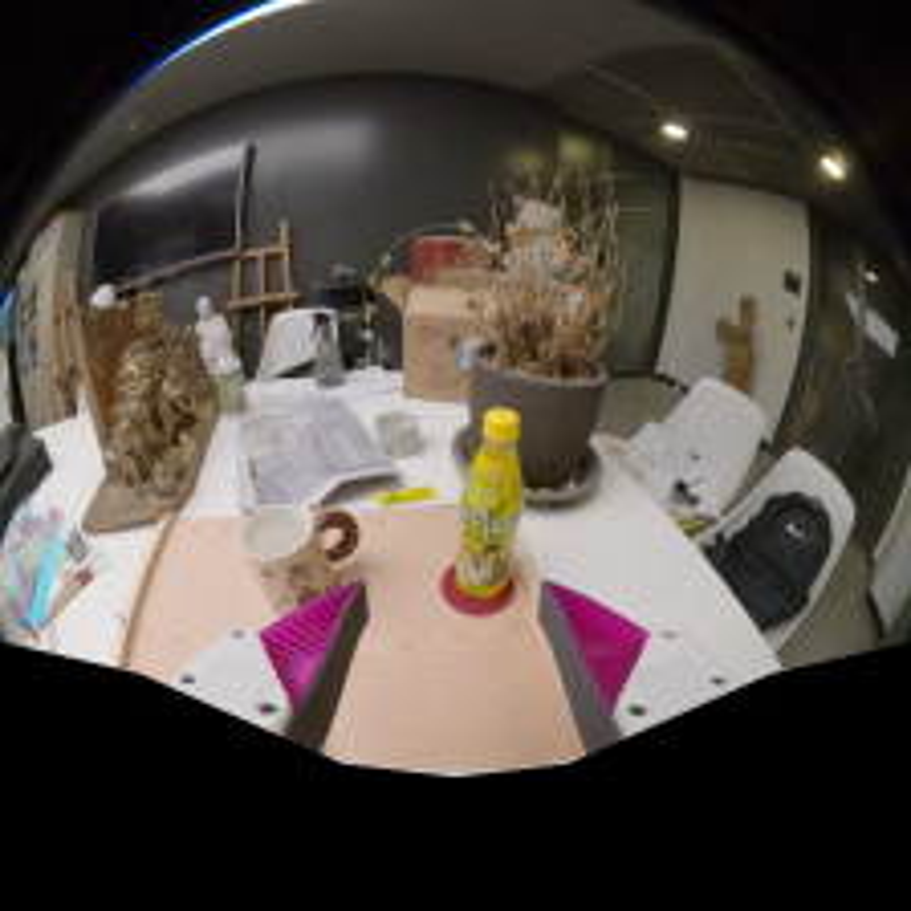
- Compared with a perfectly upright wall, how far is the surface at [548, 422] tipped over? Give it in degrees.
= 2
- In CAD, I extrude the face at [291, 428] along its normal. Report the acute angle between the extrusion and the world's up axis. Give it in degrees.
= 2
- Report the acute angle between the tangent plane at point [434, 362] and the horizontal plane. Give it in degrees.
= 89
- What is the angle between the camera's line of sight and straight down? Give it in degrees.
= 57
